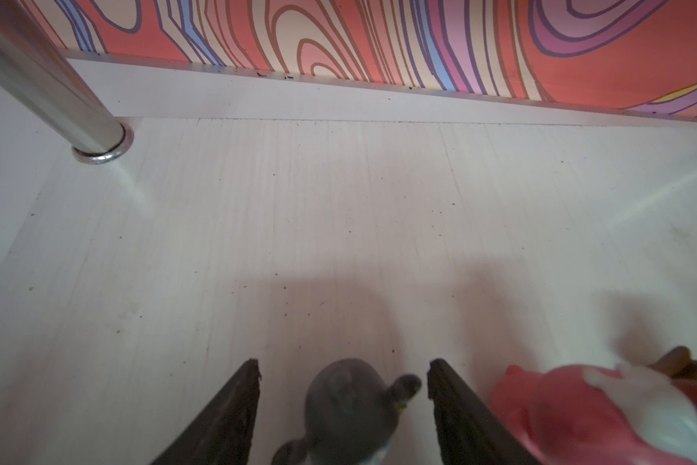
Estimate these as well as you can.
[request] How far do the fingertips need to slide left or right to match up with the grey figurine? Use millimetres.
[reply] Right: 1 mm.
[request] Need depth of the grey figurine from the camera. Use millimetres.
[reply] 71 mm.
